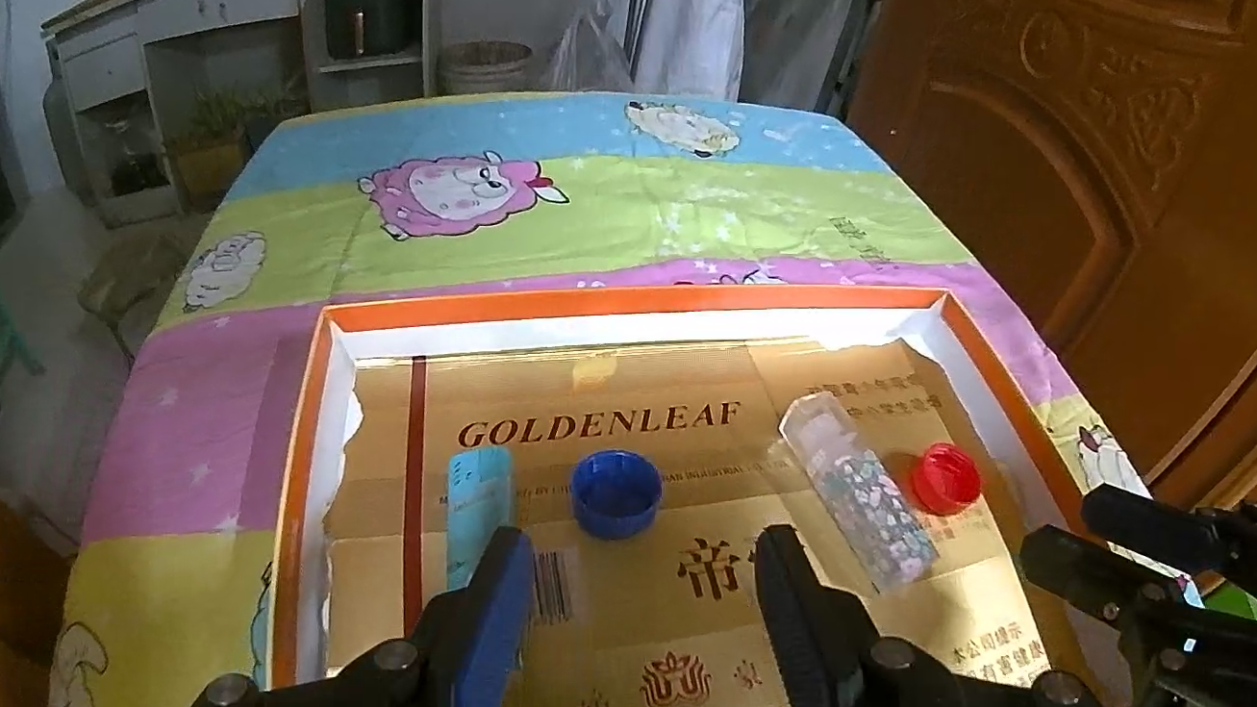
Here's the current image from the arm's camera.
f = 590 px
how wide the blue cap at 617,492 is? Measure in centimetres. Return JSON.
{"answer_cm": 3.0}
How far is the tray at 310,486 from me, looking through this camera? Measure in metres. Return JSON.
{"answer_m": 0.174}
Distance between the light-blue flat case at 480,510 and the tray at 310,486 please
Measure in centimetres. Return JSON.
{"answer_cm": 6.1}
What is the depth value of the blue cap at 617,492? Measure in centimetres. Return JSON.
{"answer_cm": 19.6}
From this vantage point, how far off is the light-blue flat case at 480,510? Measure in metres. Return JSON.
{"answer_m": 0.180}
